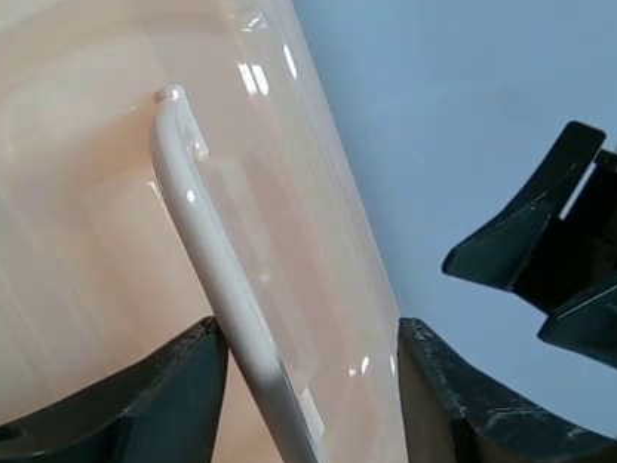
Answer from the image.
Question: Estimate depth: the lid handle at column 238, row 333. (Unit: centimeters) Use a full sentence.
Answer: The camera depth at the lid handle at column 238, row 333 is 13.8 centimetres.

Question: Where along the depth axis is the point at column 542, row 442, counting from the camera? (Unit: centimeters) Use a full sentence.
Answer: The estimated depth of the point at column 542, row 442 from the camera is 6.7 centimetres.

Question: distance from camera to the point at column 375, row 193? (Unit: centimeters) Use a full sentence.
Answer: The camera depth at the point at column 375, row 193 is 76.6 centimetres.

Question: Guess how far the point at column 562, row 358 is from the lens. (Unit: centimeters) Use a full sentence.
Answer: The distance between the lens and the point at column 562, row 358 is 76.0 centimetres.

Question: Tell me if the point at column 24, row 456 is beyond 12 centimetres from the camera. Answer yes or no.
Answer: no

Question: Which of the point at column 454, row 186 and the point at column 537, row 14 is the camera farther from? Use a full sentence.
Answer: Out of the point at column 454, row 186 and the point at column 537, row 14, the one further from the camera is the point at column 454, row 186.

